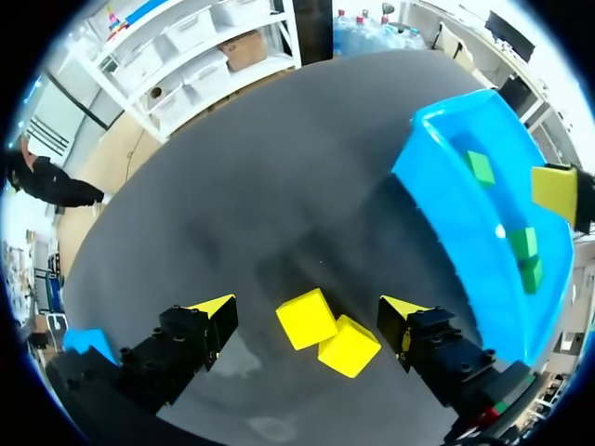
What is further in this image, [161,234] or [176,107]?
[176,107]

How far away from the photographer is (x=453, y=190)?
0.314 ft

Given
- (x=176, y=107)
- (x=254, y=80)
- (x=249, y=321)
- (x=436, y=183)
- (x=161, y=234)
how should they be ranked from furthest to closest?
(x=254, y=80), (x=176, y=107), (x=161, y=234), (x=249, y=321), (x=436, y=183)

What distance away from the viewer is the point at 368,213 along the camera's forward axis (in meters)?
0.154

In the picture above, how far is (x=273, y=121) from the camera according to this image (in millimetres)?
181

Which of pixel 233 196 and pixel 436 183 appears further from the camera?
pixel 233 196

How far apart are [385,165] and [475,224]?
0.321ft

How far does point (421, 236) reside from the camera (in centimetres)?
14.5

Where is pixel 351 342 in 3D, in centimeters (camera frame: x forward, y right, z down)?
(10.4, 2.8, 7.1)

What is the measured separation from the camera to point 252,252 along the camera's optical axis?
0.502 ft

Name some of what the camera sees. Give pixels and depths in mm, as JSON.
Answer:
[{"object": "yellow cubes", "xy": [327, 331], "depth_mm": 107}]

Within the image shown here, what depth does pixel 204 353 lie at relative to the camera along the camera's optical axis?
0.065m

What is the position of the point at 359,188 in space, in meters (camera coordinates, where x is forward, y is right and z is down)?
(0.159, 0.044, -0.033)

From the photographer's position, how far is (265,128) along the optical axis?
180 mm

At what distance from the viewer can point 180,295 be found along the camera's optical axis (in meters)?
0.149

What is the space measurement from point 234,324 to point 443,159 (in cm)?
16.7

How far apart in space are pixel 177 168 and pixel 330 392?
0.271m

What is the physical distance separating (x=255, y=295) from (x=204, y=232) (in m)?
0.072
